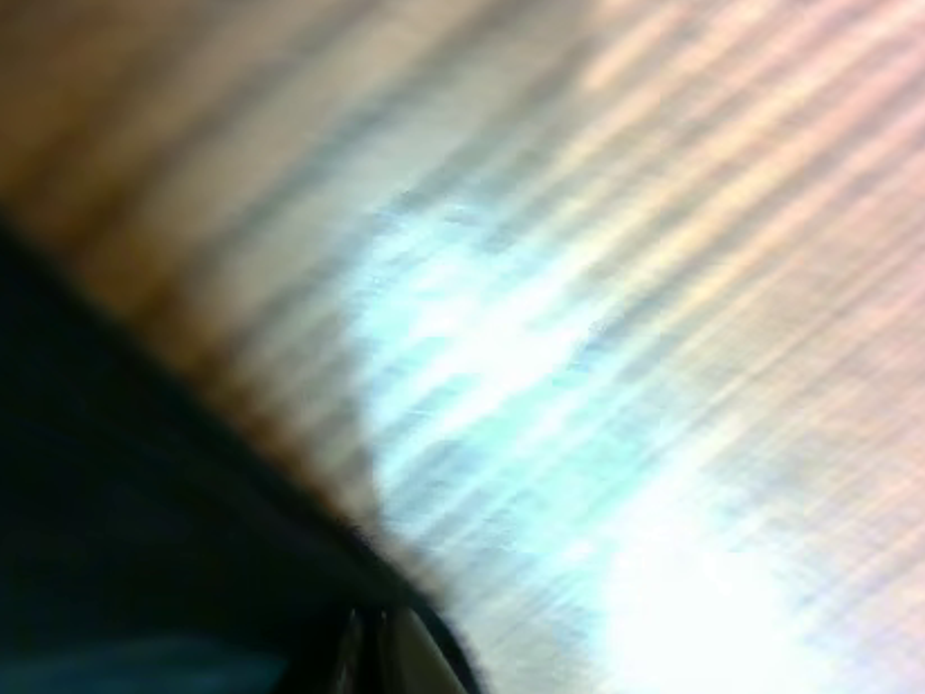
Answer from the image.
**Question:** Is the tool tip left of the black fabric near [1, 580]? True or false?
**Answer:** false

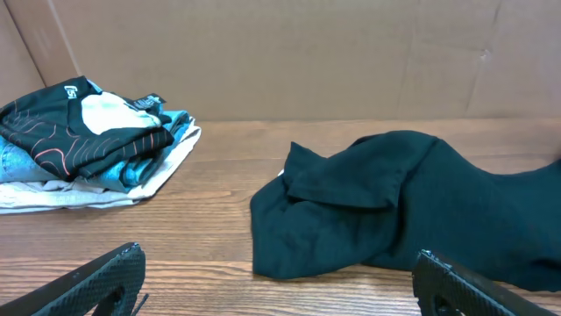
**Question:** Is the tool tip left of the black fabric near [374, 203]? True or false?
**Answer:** true

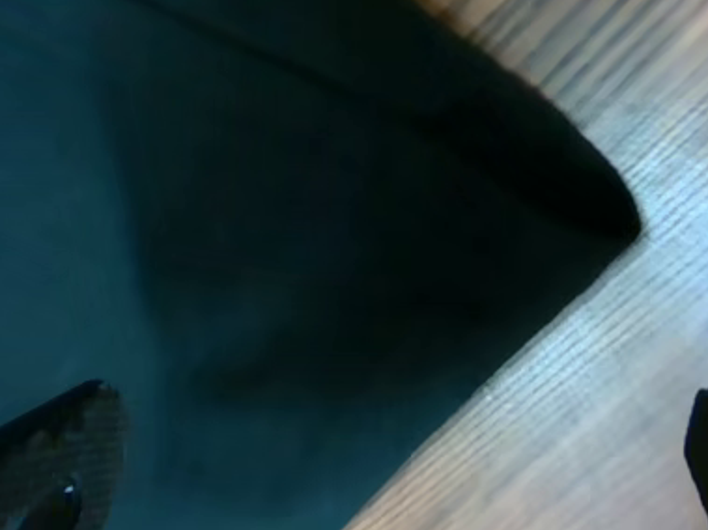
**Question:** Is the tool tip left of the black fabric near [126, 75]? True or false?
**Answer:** false

